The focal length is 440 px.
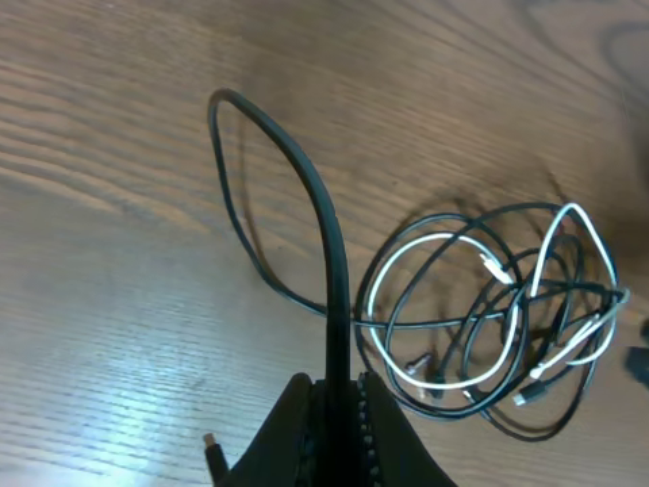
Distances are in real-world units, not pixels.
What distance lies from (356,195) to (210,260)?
120mm

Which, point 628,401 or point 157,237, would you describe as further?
point 628,401

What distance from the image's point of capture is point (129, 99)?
12.08 inches

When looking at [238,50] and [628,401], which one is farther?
[628,401]

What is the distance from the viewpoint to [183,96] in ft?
1.03

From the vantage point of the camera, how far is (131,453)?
0.31 meters

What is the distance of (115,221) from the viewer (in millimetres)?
307

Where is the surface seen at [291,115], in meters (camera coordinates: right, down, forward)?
(-0.025, -0.096, 0.330)

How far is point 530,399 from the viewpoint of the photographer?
37.6cm

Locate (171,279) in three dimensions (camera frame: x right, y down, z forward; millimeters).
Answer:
(-109, 25, 316)

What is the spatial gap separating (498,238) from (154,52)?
300 mm

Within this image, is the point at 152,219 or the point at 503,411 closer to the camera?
the point at 152,219

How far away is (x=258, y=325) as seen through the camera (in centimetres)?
33.0

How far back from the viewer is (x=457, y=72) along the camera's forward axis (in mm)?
357

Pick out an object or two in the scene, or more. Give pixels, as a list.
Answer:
- single black cable (334, 257)
- white cable (592, 230)

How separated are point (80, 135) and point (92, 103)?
24 mm

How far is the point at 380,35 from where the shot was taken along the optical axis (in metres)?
0.34

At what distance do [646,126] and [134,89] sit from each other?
44.4cm
